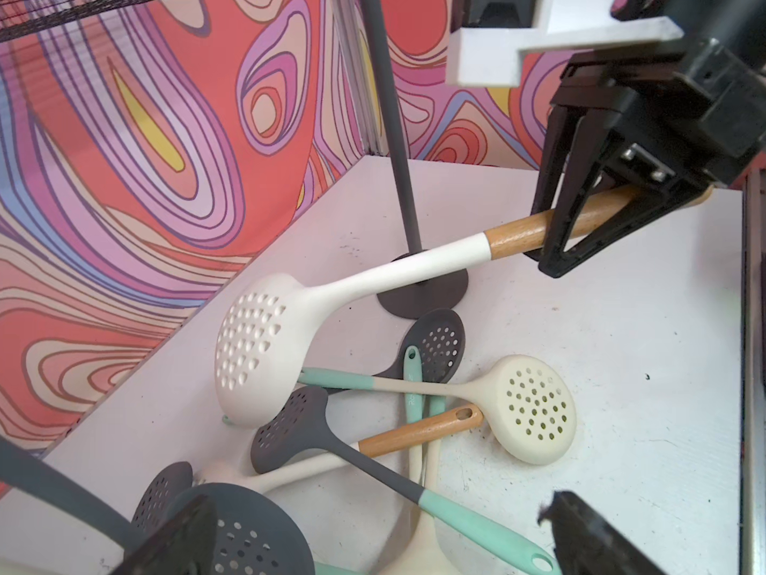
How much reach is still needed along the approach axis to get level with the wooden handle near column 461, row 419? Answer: 21.2 centimetres.
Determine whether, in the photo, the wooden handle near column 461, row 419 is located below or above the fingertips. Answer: The wooden handle near column 461, row 419 appears above the fingertips in the photo.
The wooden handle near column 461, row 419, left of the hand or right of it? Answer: I'm going with right.
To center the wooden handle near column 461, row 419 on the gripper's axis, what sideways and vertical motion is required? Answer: The gripper should go 7.8 centimetres to the right and 16.2 centimetres down.
